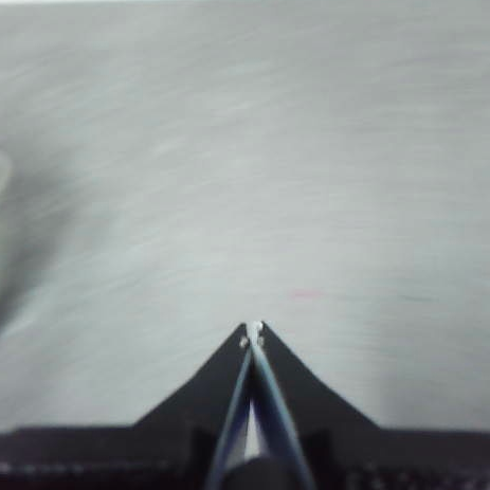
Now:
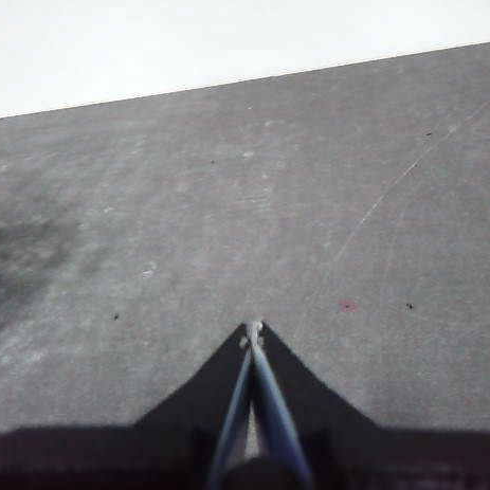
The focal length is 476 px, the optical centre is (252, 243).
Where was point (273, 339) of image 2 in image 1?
on the gripper
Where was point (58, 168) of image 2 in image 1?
[38, 97]
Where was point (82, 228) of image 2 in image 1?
[79, 182]
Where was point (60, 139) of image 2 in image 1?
[32, 52]
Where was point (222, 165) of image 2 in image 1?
[206, 122]
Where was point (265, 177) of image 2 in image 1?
[246, 144]
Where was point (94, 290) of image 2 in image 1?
[104, 257]
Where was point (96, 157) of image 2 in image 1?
[76, 87]
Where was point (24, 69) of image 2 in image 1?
out of view
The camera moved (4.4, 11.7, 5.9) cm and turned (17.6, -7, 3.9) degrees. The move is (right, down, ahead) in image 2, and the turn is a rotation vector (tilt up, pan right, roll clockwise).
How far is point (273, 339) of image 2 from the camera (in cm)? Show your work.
Same point in image 1: it moves with the camera, so can't triangulate
Estimated depth ≈ 11.5 cm
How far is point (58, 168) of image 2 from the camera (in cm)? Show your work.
Same point in image 1: (38, 97)
Lens distortion: small
Without the rotation = (38, 97) rotated by (-17.6, 7, -3.9) degrees = (108, 262)
Disparity in y = 262 - 168 = 94 px
Pixels from centre = 262 - 243 = 19 px
Depth = (focal length * move down - pixels from centre * move ahead) / disparity = (476 * 11.7 - 19 * 5.9) / 94 = (5569.2 - 112.1) / 94 = 5457.1 / 94 = 58.1 cm
